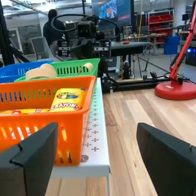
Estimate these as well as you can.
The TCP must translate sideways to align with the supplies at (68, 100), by 2.4 cm to the left.
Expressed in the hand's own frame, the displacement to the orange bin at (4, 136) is 7.4 cm to the left, 2.5 cm down and 3.1 cm forward.
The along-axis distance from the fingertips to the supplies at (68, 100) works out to 9.2 cm.
